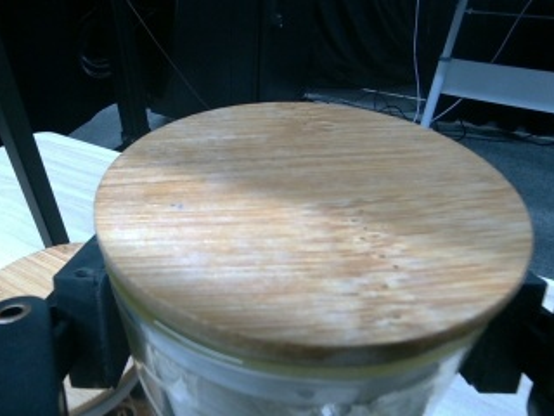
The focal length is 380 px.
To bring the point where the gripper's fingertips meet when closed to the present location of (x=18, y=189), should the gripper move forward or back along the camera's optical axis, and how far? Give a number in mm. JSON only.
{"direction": "forward", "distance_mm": 229}

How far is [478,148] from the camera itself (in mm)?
1824

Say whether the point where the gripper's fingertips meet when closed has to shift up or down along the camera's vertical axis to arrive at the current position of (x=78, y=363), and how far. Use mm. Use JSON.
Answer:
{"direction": "down", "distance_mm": 24}

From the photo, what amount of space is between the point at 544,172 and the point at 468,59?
57.2cm

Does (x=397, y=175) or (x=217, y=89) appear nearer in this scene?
(x=397, y=175)

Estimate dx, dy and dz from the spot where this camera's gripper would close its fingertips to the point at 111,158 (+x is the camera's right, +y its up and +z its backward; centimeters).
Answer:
(-18.0, 6.3, -28.4)

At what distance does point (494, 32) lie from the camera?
1.57m

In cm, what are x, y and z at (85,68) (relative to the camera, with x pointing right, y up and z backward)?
(-72.0, 52.6, -135.3)

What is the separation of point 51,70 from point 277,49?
858mm

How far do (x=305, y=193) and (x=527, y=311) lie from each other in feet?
0.16

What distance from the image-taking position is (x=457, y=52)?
1627 mm

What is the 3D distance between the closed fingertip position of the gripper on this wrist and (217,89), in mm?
1508

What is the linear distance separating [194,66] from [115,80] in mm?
312

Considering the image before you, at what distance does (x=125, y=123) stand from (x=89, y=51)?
29.5 centimetres

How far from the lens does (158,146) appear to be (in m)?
0.08

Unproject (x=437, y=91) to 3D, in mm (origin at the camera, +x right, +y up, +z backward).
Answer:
(672, 494, -1646)

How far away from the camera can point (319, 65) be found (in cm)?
206.7

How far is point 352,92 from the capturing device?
2.09 meters

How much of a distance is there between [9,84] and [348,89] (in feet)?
6.86

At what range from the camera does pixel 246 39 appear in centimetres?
140.0

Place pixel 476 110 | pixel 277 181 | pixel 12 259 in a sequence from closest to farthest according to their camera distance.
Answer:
pixel 277 181
pixel 12 259
pixel 476 110

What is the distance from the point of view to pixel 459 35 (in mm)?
1589

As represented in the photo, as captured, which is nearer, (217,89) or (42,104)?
(42,104)

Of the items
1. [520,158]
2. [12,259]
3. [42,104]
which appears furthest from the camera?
[520,158]

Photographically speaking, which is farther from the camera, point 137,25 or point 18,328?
point 137,25

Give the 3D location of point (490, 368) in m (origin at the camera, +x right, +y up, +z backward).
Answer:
(0.043, -0.033, -0.080)

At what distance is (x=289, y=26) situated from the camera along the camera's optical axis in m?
1.58
